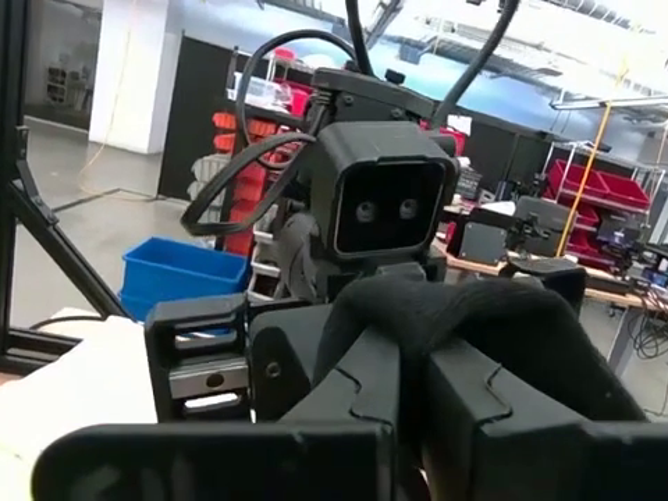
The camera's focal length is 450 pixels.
The spot at pixel [188, 277] is at a depth of 213 cm.
The depth of the spot at pixel [150, 63] is 501 cm.
Along the camera's viewing axis, the spot at pixel [145, 142] is 513 cm out.
The range from the camera to the spot at pixel [39, 372] is 49 cm.
Relative to the camera, the spot at pixel [135, 110] sits at a depth of 511 cm.
The scene depth at the spot at pixel [507, 185] is 488 cm.
The photo places the spot at pixel [157, 38] at a depth of 496 cm.
From the spot at pixel [39, 372] to the spot at pixel [188, 277] it is 168 cm.
